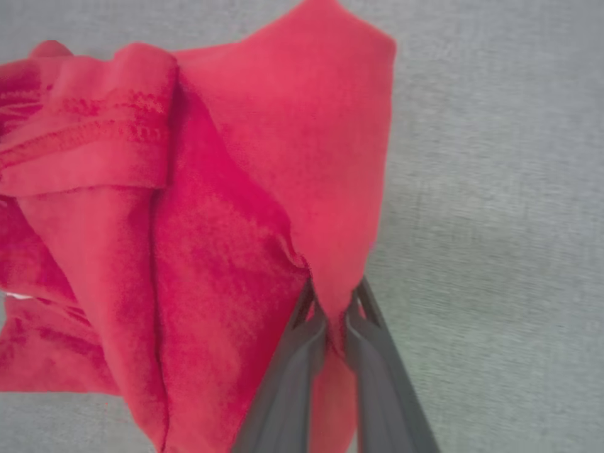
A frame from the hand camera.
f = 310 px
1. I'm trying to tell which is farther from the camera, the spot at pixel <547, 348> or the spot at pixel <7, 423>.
The spot at pixel <7, 423>
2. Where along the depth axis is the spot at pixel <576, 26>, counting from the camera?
18.1 cm
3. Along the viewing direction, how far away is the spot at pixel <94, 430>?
18.4 cm
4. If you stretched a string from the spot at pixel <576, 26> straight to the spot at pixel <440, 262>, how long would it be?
18.6 cm
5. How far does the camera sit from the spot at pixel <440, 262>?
16.5 cm
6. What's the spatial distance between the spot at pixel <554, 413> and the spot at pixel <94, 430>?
25.7 cm
